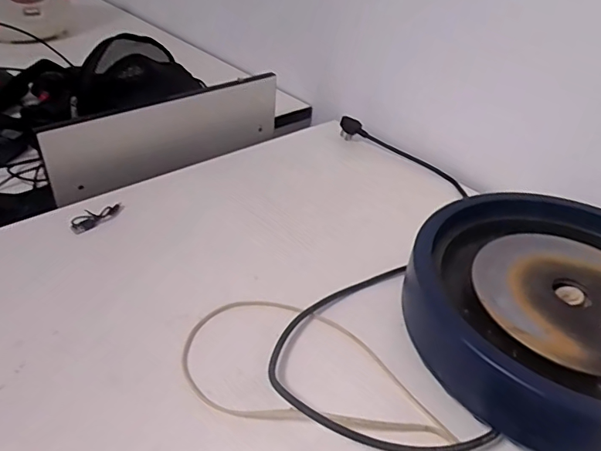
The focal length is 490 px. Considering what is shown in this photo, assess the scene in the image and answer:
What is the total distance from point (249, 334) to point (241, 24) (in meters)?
0.725

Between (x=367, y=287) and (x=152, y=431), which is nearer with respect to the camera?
(x=152, y=431)

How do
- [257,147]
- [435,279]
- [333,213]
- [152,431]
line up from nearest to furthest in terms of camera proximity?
[152,431], [435,279], [333,213], [257,147]

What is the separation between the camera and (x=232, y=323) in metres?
0.497

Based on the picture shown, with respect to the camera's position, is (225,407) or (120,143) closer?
(225,407)

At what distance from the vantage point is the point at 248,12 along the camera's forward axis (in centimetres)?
97.7

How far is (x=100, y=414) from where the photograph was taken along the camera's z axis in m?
0.424

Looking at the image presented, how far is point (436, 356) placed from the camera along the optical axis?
43.6 cm

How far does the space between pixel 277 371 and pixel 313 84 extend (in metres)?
0.613

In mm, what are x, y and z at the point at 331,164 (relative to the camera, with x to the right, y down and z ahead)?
(48, -92, 753)

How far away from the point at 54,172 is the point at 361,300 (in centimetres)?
45.4

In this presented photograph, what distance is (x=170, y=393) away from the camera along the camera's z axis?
43.4 cm

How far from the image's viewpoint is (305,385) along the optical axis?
1.465 ft

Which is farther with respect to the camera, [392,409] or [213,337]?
[213,337]

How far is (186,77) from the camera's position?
2.830 ft

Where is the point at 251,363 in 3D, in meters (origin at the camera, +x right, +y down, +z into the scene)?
(-0.045, 0.125, 0.449)

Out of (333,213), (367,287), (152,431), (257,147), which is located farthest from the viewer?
(257,147)

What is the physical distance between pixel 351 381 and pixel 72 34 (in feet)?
3.265

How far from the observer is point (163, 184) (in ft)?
2.270

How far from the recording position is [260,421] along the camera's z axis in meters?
0.417

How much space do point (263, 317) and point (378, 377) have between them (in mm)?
125

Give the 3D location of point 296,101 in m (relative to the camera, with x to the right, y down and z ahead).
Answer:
(-0.008, -0.226, 0.902)

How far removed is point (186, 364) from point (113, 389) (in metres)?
0.066
